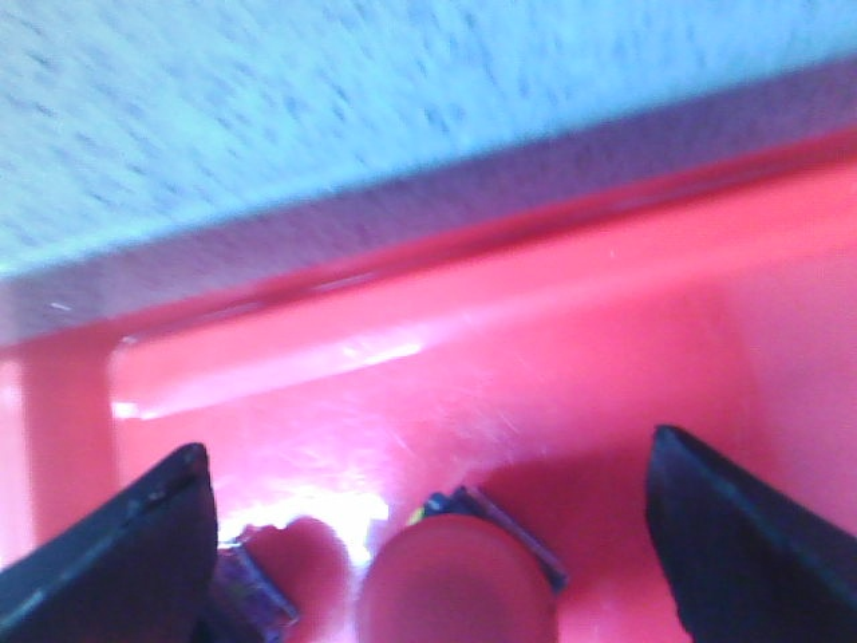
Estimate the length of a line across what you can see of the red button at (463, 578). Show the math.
Real span ≈ 3.1 cm
Edges: (366, 578), (547, 578)
Span in the image = 547 - 366 = 181 px
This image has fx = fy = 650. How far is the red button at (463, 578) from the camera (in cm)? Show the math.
Distance = focal length * real span / span in the image = 650 * 3.1 / 181 = 11.1 cm
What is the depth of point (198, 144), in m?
0.129
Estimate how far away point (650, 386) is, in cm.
19.4
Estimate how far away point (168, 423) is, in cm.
21.6
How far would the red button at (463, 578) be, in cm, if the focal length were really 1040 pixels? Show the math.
Distance = focal length * real span / span in the image = 1040 * 3.1 / 181 = 17.8 cm
